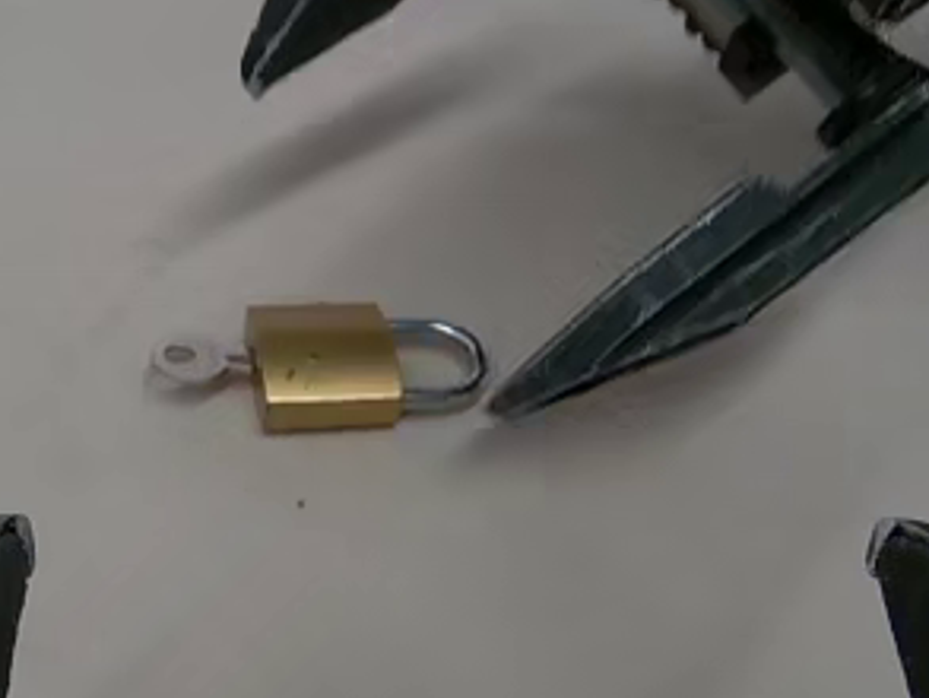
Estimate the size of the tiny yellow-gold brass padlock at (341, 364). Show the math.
True size ≈ 2.7 cm
Edges: (250, 370), (399, 361)
Size in the image = √((399 - 250)² + (370 - 361)²) = 149 px
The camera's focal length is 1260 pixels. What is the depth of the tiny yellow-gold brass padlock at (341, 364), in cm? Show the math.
Depth = focal length · true size / size in the image = 1260 · 2.7 / 149 = 22.8 cm
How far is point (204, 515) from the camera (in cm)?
21.3
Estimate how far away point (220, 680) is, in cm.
19.2
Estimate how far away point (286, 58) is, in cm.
22.1
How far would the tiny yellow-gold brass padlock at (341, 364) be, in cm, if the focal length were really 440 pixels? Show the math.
Depth = focal length · true size / size in the image = 440 · 2.7 / 149 = 8.0 cm
